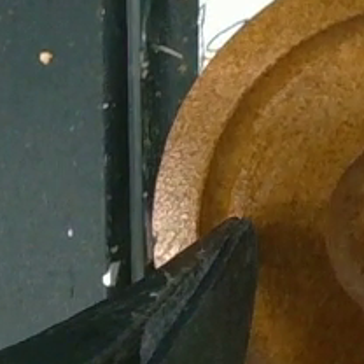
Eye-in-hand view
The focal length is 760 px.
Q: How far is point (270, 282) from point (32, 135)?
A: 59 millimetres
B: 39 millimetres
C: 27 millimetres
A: A: 59 millimetres
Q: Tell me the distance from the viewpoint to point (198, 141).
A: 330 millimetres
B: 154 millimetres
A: B: 154 millimetres
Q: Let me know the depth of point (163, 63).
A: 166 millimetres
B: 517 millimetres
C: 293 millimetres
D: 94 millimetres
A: A: 166 millimetres
